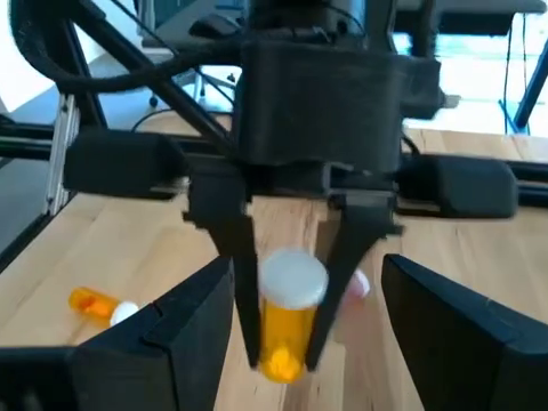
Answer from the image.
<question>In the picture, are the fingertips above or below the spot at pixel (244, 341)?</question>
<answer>above</answer>
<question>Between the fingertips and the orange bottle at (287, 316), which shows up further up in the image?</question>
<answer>the fingertips</answer>
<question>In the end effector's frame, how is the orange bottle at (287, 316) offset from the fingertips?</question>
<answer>left 0.8 centimetres; down 3.4 centimetres; forward 2.2 centimetres</answer>
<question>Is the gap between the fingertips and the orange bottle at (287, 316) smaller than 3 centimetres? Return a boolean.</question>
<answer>false</answer>
